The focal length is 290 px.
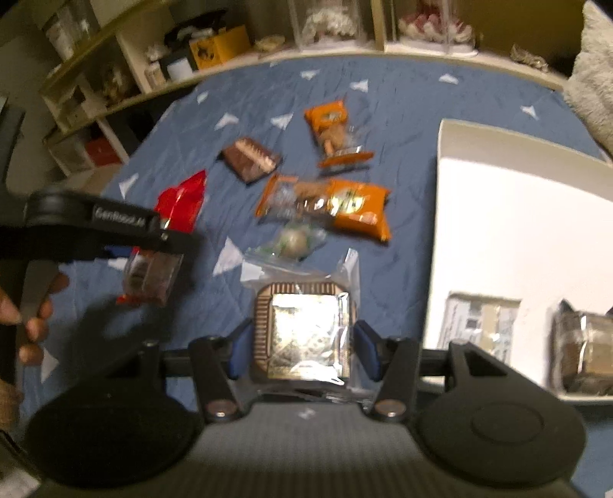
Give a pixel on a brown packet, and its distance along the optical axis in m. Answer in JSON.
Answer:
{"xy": [251, 159], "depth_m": 0.338}

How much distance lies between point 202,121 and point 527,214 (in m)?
0.499

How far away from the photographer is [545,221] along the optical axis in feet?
0.738

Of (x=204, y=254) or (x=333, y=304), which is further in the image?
(x=204, y=254)

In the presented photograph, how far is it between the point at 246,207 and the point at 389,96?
281 millimetres

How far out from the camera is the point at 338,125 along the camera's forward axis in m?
0.324

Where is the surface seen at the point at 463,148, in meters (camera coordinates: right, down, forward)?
(0.185, -0.133, 0.281)

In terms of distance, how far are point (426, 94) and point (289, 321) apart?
42.3cm

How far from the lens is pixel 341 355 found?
0.125 metres

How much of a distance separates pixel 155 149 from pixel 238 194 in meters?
0.226

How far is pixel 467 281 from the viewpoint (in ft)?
0.710

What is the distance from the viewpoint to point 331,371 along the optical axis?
122mm

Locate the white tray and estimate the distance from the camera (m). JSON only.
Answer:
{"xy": [498, 214], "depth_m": 0.245}

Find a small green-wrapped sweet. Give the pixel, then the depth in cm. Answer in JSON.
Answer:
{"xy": [295, 241], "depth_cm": 26.0}

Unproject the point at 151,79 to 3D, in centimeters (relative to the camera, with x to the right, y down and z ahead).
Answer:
(-48.7, -56.7, 65.9)

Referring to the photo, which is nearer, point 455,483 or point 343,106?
point 455,483

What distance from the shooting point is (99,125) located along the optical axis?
84.1cm

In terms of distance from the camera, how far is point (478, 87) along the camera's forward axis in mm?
361

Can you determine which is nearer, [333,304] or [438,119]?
[333,304]

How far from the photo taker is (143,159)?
40.3 centimetres
